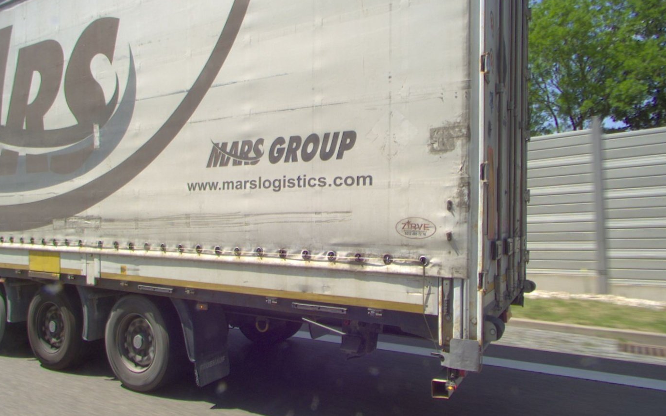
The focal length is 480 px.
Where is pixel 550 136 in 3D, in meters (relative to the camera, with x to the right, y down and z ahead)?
(1.51, -0.48, 3.49)

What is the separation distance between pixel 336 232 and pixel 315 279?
1.13 ft

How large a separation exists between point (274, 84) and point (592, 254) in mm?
7576

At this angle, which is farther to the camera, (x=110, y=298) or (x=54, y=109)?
(x=54, y=109)

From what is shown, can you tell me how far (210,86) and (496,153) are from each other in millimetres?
2198

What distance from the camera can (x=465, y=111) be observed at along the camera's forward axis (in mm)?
2866

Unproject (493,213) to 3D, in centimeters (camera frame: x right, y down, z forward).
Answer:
(90, 3, 278)

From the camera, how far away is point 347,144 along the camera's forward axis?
312 cm

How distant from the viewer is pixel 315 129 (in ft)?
10.7

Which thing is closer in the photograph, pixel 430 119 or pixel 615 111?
pixel 430 119

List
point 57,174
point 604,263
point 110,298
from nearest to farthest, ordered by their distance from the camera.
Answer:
1. point 110,298
2. point 57,174
3. point 604,263

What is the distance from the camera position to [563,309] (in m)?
7.73

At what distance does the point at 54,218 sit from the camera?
4569 millimetres

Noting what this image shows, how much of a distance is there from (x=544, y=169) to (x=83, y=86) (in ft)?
13.4

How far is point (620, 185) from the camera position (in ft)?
28.3

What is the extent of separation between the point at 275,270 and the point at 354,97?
4.20ft

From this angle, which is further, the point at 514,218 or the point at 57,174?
the point at 57,174

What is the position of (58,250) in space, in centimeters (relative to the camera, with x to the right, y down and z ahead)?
(-275, 41, 453)

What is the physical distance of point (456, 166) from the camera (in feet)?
9.44

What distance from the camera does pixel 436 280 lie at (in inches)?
113

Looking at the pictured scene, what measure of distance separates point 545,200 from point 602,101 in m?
32.9

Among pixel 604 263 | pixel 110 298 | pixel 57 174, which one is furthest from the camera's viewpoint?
pixel 604 263

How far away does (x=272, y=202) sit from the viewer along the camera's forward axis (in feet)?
11.2
